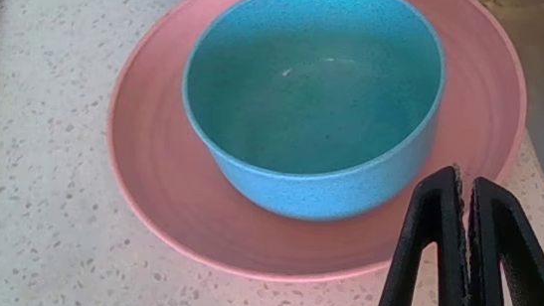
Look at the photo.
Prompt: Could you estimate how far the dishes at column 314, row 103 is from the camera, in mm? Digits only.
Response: 316

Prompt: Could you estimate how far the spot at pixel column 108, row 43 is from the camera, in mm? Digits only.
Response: 384

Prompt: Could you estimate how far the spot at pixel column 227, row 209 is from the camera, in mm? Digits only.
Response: 286

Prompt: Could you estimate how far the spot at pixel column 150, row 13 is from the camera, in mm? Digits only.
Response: 392

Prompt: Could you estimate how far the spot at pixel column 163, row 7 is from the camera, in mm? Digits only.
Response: 392

